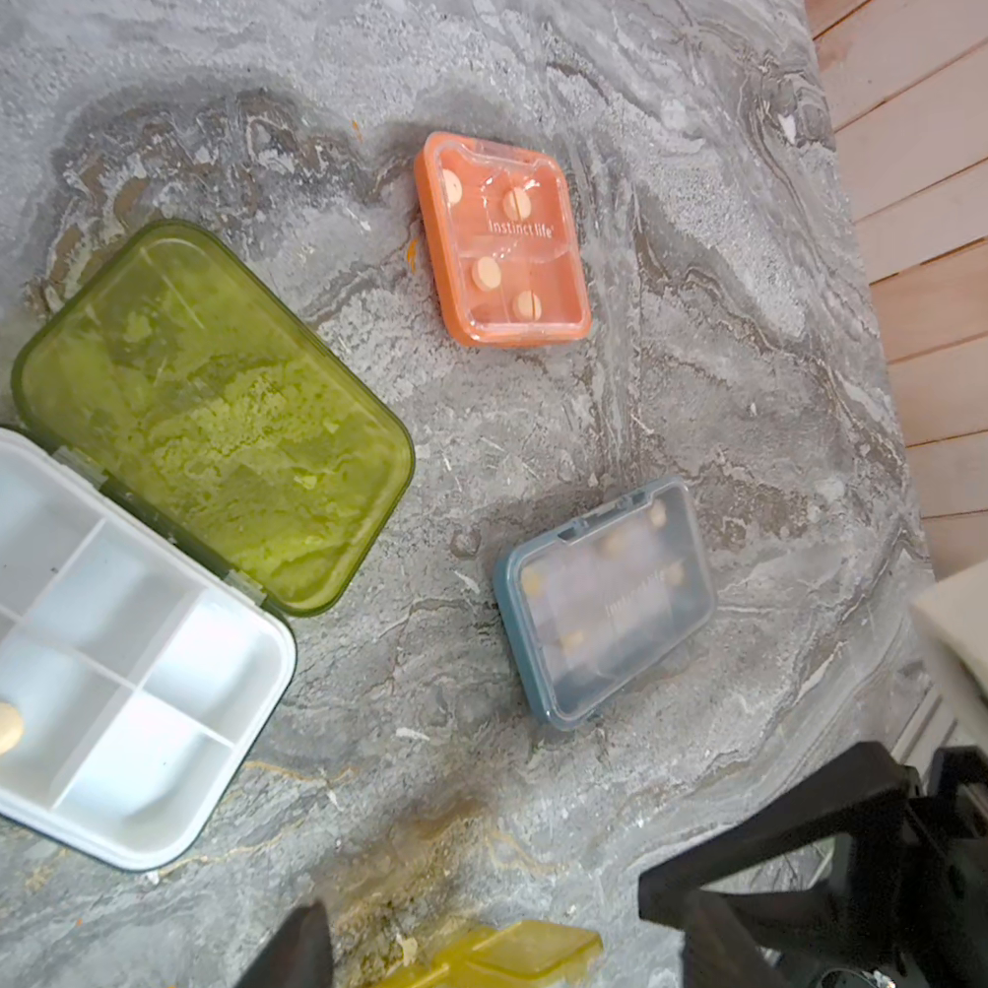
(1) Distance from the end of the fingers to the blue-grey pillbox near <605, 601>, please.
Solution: 0.171 metres
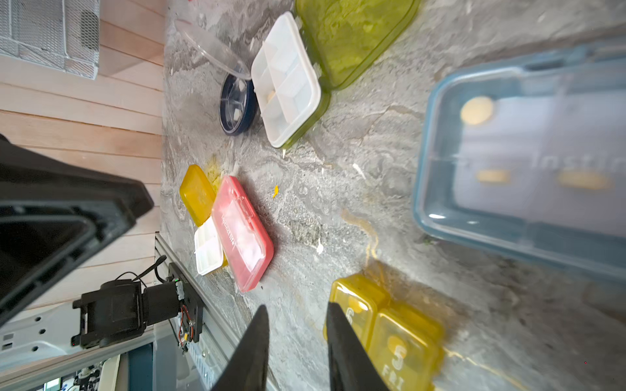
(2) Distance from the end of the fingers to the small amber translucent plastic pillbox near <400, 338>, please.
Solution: 0.053 metres
